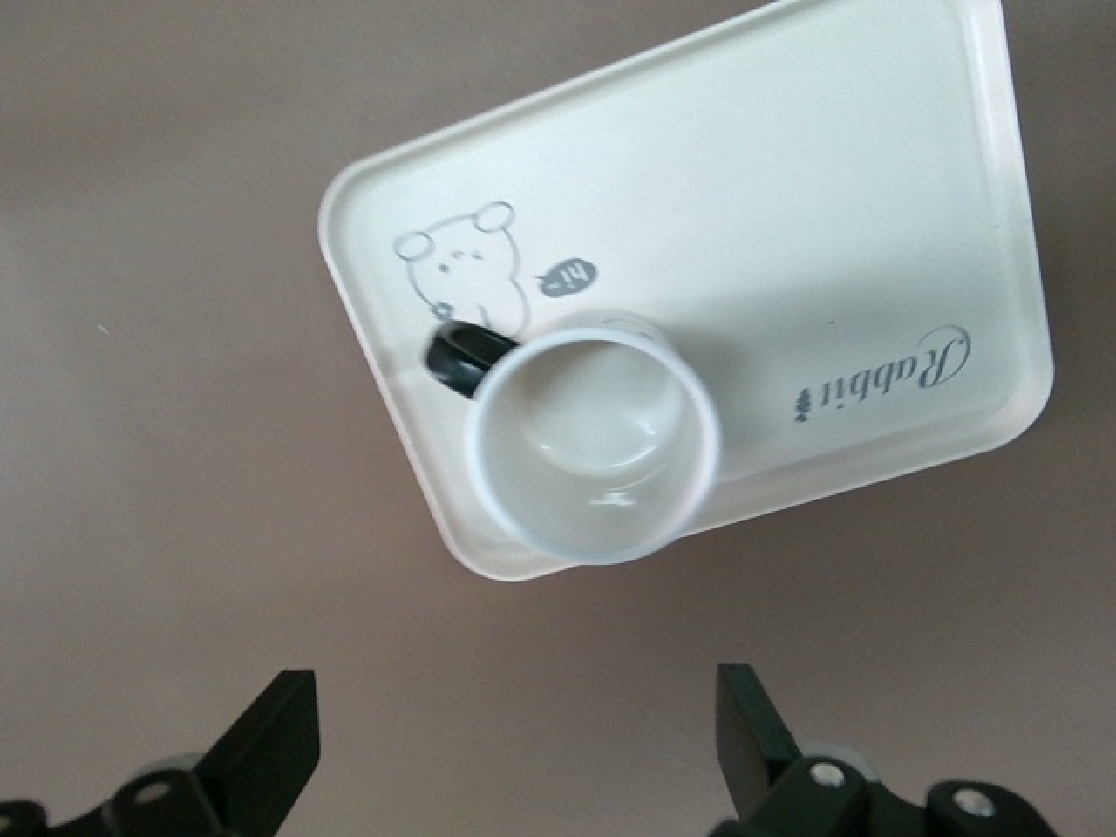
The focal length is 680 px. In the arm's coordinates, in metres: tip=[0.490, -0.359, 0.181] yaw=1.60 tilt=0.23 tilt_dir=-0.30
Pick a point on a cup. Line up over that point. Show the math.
Cup: pixel (590, 426)
Spot straight below the gripper: (570, 436)
Gap right in the picture: about 0.010 m
Gap up in the picture: about 0.006 m
Picture right, in the arm's axes = (cos(yaw), sin(yaw)) = (cos(1.60), sin(1.60)) = (-0.029, 1.000)
Picture up, in the arm's axes = (-sin(yaw), cos(yaw)) = (-1.000, -0.029)
Move = gap right * picture right + gap up * picture up = 0.010 * (-0.029, 1.000) + 0.006 * (-1.000, -0.029) = (-0.006, 0.010) m
Goal = tip + move = (0.490, -0.359) + (-0.006, 0.010) = (0.484, -0.349) m
Distance to move = sqrt((-0.006)^2 + 0.010^2) = 0.012 m
Lined up before moving (within 0.02 m)? 0.012 < 0.02, so yes
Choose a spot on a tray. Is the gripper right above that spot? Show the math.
Tray: pixel (789, 183)
Spot straight below the gripper: (570, 436)
Gap right in the picture: about 0.101 m
Gap up in the picture: about 0.120 m
Picture right, in the arm's axes = (cos(yaw), sin(yaw)) = (cos(1.60), sin(1.60)) = (-0.029, 1.000)
Picture up, in the arm's axes = (-sin(yaw), cos(yaw)) = (-1.000, -0.029)
Move = gap right * picture right + gap up * picture up = 0.101 * (-0.029, 1.000) + 0.120 * (-1.000, -0.029) = (-0.123, 0.098) m
Goal = tip + move = (0.490, -0.359) + (-0.123, 0.098) = (0.367, -0.261) m
Distance to move = sqrt((-0.123)^2 + 0.098^2) = 0.157 m
Lined up (within 0.02 m)? 0.157 >= 0.02, so no
